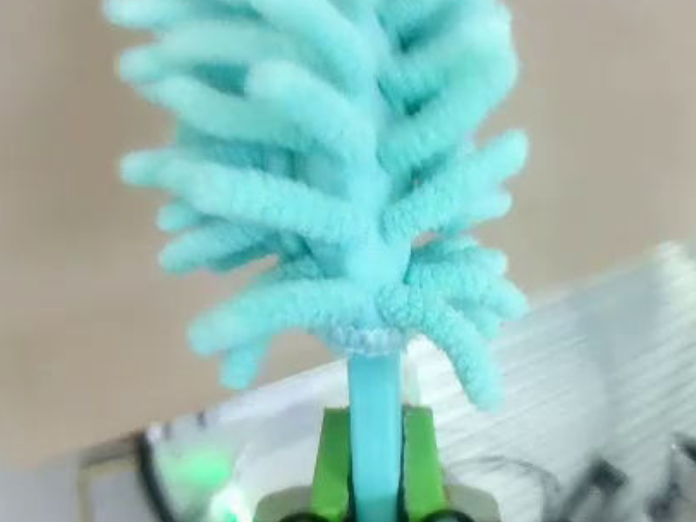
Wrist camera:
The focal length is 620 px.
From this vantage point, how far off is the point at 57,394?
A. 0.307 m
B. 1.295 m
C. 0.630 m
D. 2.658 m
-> A.
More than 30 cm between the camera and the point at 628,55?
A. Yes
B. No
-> A.
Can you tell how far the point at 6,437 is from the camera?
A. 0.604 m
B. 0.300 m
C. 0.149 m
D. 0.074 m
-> B.
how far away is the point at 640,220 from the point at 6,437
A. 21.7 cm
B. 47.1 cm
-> B.
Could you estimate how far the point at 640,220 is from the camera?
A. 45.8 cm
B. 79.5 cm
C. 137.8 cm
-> A.
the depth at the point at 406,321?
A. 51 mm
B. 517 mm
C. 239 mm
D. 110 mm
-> D.
